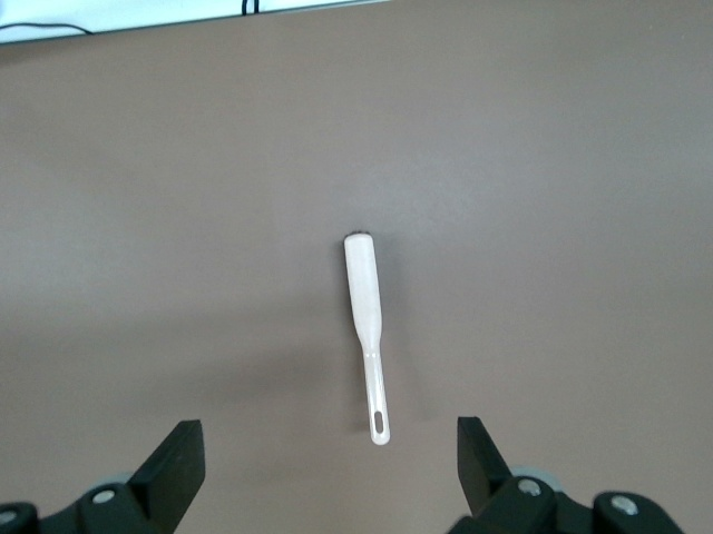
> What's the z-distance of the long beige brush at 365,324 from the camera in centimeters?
57.8cm
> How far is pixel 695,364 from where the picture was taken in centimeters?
62.7cm
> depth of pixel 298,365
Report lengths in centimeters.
62.4cm
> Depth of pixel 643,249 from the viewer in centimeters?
61.6cm
